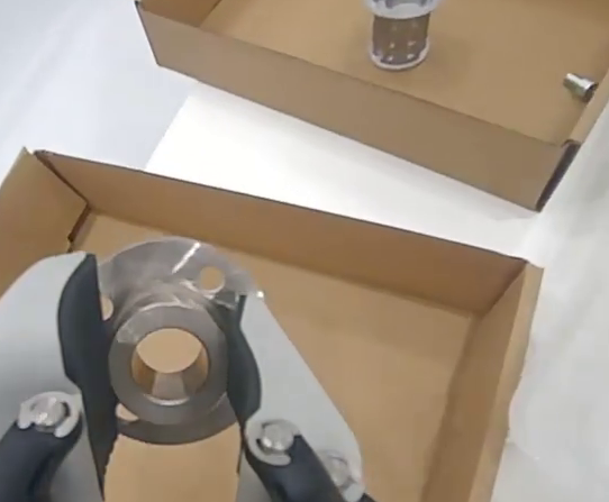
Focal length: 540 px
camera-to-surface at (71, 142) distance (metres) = 1.118
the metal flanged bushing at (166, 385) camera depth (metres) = 0.133
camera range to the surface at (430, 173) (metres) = 0.401
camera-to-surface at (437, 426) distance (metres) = 0.322
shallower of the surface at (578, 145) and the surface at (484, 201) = surface at (578, 145)
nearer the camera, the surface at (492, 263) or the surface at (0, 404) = surface at (0, 404)
